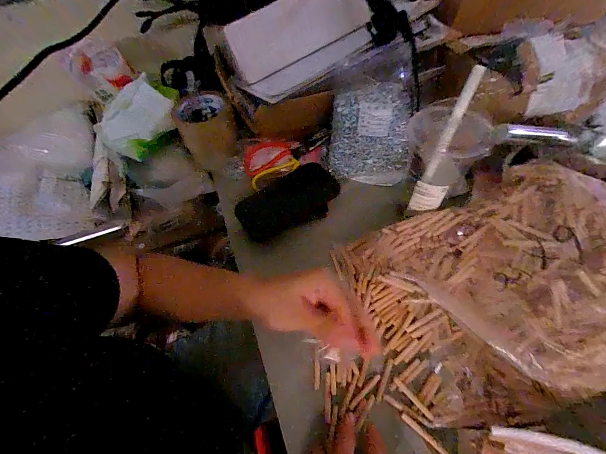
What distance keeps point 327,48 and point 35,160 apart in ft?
1.822

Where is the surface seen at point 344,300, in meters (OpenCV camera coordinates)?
(0.054, 0.096, 0.373)

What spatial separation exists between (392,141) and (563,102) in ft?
0.787

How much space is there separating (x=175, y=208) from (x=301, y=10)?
0.407m

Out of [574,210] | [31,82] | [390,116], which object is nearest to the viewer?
[574,210]

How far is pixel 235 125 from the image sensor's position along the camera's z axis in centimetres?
49.0

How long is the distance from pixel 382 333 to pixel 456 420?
10.7 centimetres

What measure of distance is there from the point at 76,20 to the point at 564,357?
2.751ft

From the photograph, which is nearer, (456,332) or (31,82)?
(456,332)

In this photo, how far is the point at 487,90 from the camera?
0.414 m

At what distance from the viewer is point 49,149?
0.511m

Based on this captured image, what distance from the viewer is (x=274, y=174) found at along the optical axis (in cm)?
50.6

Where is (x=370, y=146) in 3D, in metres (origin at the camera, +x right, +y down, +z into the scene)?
(0.104, -0.124, 0.438)

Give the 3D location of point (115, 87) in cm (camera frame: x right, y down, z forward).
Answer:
(-32.0, -23.9, 48.3)

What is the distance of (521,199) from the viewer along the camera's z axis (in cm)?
33.9

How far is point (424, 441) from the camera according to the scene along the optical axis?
29.3cm

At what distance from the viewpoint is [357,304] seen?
14.47 inches

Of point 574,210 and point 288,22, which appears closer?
point 574,210

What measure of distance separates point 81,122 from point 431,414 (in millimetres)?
694

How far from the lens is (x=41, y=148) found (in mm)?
505

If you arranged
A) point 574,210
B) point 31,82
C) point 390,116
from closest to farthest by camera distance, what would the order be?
1. point 574,210
2. point 390,116
3. point 31,82

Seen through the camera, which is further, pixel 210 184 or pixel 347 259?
pixel 210 184

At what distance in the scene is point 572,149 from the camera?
34.1 cm
